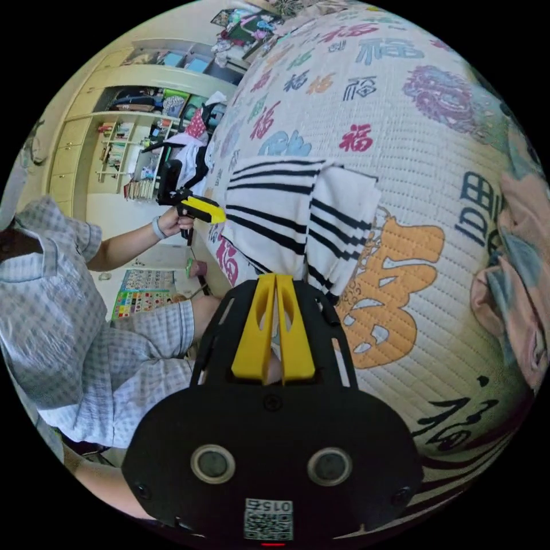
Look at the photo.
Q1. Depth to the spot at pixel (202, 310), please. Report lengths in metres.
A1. I'd say 0.476 metres.

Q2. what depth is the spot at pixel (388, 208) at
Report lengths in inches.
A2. 4.7 inches.

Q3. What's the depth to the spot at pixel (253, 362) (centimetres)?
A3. Looks like 6.3 centimetres.

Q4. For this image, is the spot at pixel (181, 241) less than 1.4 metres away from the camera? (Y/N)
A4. N

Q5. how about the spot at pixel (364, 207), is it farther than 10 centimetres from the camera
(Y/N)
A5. Y

